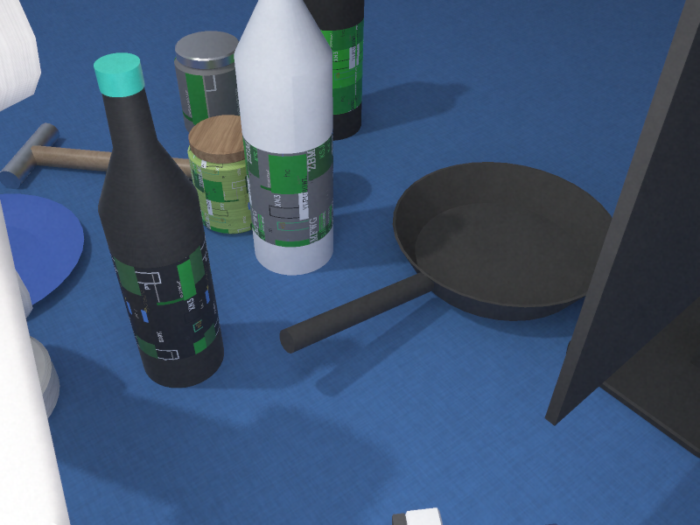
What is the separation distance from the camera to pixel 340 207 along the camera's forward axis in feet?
2.76

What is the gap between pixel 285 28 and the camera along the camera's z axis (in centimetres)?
58.8

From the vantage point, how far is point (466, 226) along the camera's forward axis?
2.667 feet

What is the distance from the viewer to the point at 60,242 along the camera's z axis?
0.77 m

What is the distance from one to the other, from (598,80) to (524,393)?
0.63 meters

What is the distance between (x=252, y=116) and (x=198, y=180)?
153 mm

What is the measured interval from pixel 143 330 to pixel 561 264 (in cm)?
44.3

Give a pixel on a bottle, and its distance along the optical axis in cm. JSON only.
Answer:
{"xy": [156, 237], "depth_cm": 52.3}

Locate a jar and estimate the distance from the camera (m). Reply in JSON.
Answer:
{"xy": [206, 76], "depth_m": 0.875}

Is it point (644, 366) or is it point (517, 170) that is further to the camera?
point (517, 170)

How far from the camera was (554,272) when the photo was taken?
75.7 cm

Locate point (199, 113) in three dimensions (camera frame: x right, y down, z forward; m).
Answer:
(-0.195, -0.194, 0.913)

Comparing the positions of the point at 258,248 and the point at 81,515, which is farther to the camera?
the point at 258,248

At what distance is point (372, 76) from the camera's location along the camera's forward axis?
42.68 inches

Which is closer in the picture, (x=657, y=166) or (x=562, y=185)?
(x=657, y=166)

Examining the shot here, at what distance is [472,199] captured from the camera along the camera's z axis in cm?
84.3

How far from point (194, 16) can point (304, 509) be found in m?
0.96

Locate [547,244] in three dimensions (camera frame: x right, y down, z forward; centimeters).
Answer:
(22.2, -2.0, 79.1)

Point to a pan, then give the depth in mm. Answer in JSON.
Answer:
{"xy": [483, 248], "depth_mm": 785}

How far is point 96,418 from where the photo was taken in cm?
61.7
